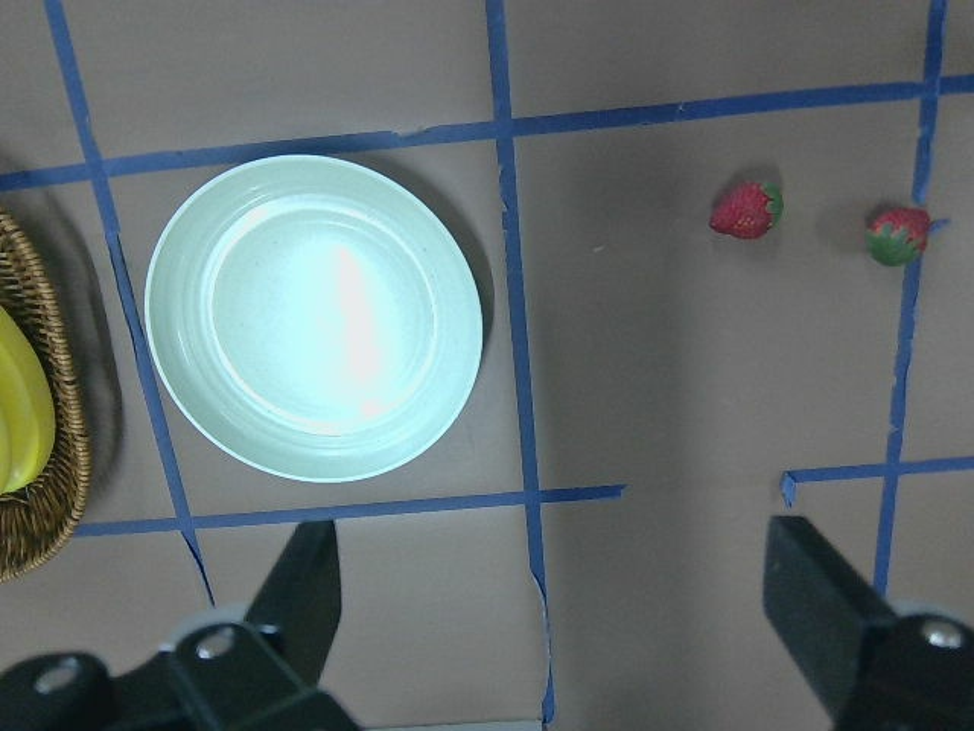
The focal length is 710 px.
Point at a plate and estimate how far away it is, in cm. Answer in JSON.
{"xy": [315, 323], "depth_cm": 43.6}
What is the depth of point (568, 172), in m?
0.410
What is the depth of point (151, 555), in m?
0.497
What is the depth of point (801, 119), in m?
0.400
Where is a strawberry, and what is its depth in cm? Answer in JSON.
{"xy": [746, 213], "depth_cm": 38.8}
